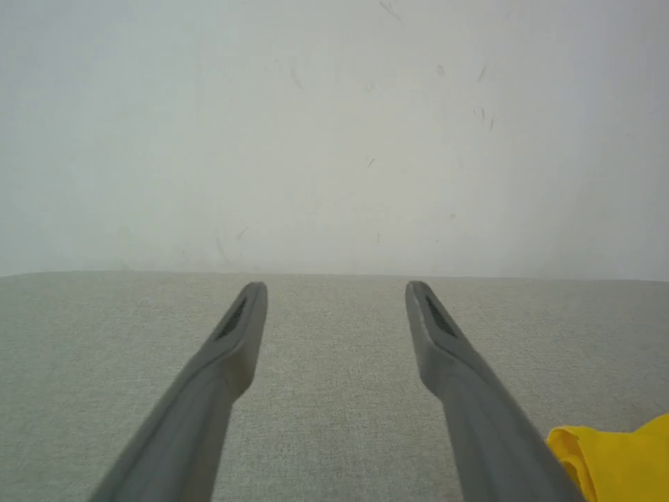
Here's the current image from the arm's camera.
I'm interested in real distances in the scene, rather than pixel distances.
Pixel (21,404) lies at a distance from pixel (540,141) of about 67.2cm.
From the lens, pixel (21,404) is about 23.9cm away.
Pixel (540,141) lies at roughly 52.3cm from the camera.
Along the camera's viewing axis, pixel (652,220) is 61.8cm out.
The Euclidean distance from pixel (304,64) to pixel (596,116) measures 45.6cm.
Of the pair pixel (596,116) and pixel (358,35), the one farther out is pixel (596,116).
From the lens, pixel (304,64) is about 44.3cm away.
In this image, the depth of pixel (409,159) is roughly 52.1cm.
